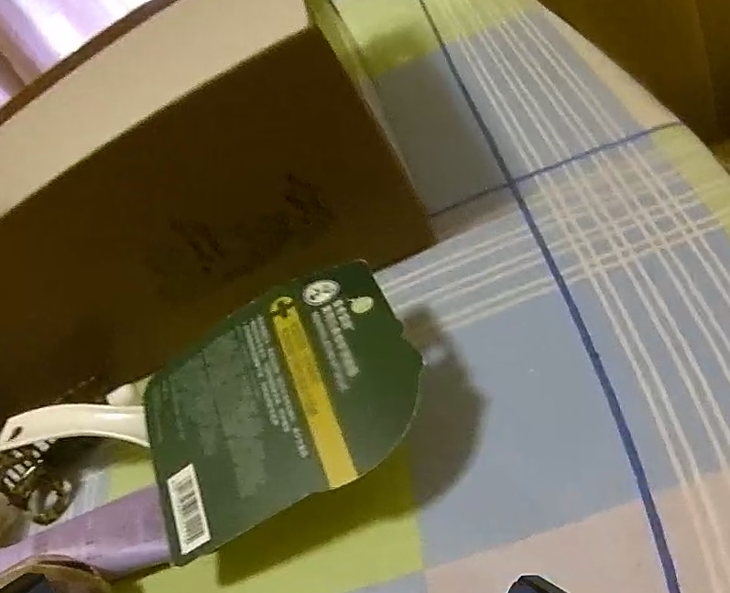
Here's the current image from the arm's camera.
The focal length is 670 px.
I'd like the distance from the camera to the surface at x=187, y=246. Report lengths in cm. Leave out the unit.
29.5

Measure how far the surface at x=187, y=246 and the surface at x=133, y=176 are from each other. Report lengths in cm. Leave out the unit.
4.3

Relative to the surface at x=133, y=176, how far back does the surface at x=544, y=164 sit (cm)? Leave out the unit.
5.5

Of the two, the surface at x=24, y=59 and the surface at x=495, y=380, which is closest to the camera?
surface at x=495, y=380

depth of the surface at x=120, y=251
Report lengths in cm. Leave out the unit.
29.0

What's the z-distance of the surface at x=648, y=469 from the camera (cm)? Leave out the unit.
19.6

